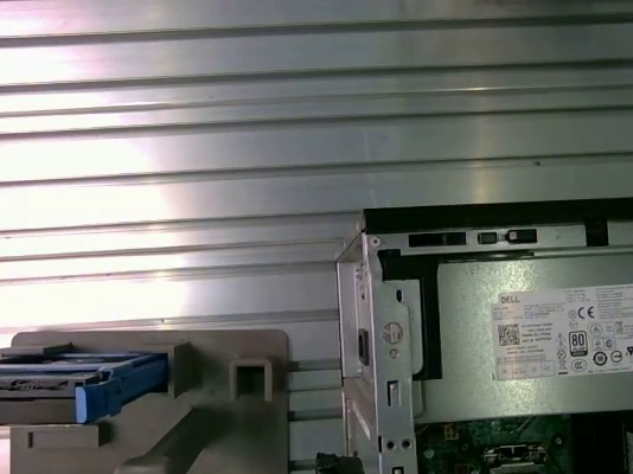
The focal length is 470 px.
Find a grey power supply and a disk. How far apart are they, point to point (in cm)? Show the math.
Grey power supply: pixel (561, 345), depth ~ 22.5 cm
Disk: pixel (39, 385), depth ~ 22.3 cm
Difference in the image plane ~ 25.2 cm
Depth difference = 22.5 - 22.3 = 0.2 cm
Straight-line distance = sqrt(difference in the image plane**2 + depth difference**2) = sqrt(25.2**2 + 0.2**2) = 25.2 cm
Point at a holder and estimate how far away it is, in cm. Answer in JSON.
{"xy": [170, 449], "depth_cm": 26.4}
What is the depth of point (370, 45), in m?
0.390
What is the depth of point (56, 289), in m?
0.378
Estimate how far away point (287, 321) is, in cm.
38.1
